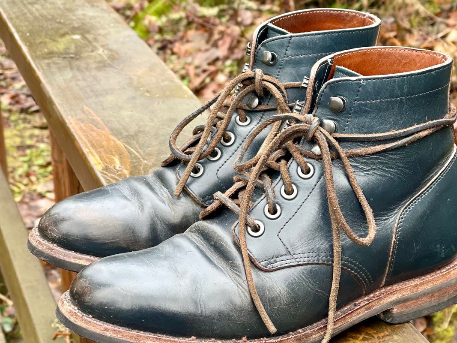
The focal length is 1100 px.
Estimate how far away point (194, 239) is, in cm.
79.5
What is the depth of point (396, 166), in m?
0.804
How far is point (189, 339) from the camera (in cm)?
76.5
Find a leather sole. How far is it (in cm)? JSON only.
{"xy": [293, 341], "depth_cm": 77.2}
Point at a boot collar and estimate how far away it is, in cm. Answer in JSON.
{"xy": [381, 89], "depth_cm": 78.2}
